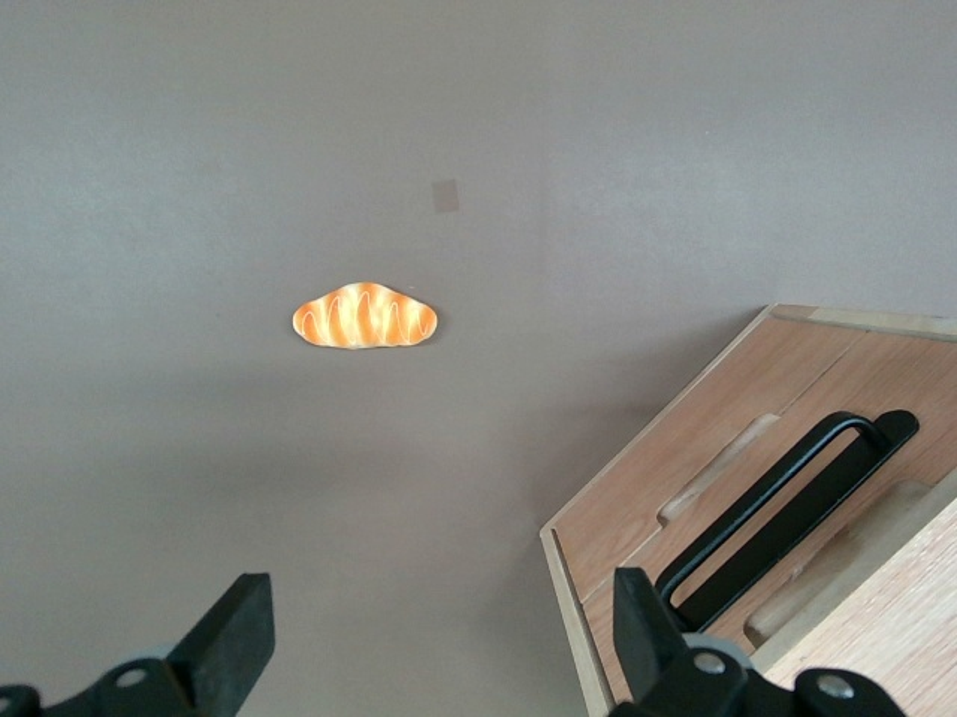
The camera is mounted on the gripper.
Query: In the real world, how wide is the roll?
Options: 0.062 m | 0.031 m
Result: 0.062 m
Query: Tell me how long the roll is, end to end.
Options: 0.077 m | 0.139 m | 0.043 m | 0.024 m
Result: 0.139 m
Query: What's the z-distance of the top drawer from the camera?
Options: 0.314 m | 0.110 m | 0.186 m
Result: 0.314 m
